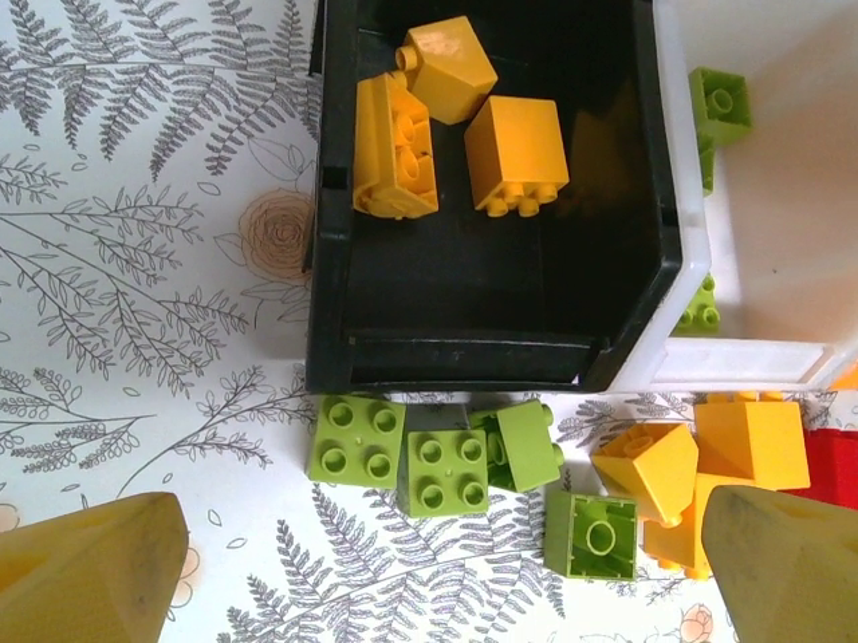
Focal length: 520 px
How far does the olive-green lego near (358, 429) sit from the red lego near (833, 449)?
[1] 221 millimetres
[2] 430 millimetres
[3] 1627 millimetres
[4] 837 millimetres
1
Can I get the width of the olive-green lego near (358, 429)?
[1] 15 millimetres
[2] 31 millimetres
2
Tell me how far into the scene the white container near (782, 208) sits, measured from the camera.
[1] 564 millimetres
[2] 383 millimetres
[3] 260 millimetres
3
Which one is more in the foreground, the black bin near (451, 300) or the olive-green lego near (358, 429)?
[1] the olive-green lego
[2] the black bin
1
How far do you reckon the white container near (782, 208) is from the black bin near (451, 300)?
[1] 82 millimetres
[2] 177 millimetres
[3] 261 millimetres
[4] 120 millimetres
2
